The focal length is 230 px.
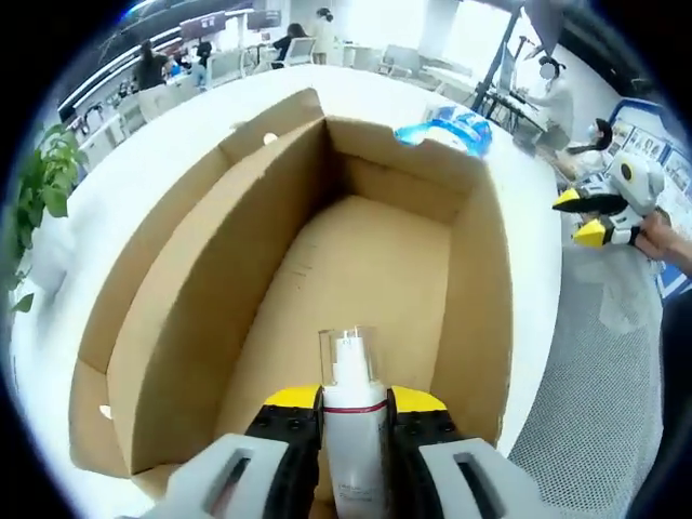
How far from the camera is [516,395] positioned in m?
0.159

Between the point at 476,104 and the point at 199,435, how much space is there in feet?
4.113

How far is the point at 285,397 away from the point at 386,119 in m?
0.473

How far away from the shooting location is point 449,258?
0.217 meters

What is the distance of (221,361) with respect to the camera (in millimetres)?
128

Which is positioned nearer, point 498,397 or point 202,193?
point 498,397

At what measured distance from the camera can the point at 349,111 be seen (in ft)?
1.201

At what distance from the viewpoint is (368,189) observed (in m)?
0.226

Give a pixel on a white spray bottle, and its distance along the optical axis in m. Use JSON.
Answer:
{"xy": [354, 427], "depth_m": 0.089}

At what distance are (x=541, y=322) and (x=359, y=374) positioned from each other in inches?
9.25

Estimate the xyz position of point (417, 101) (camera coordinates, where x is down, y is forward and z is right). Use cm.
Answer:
(-51.1, 47.5, 17.4)

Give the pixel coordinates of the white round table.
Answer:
(173, 162)

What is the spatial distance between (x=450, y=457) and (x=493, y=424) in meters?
0.044

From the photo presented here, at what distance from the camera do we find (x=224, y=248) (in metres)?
0.109

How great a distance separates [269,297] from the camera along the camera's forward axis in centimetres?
17.6

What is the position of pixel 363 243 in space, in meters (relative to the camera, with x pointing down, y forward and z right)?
(-0.035, 0.209, 0.007)

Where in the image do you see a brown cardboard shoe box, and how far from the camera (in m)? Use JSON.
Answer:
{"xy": [357, 270], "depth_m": 0.196}

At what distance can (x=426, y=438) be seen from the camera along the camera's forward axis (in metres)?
0.061

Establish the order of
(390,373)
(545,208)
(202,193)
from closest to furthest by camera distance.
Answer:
1. (390,373)
2. (202,193)
3. (545,208)

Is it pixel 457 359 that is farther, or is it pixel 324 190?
pixel 324 190
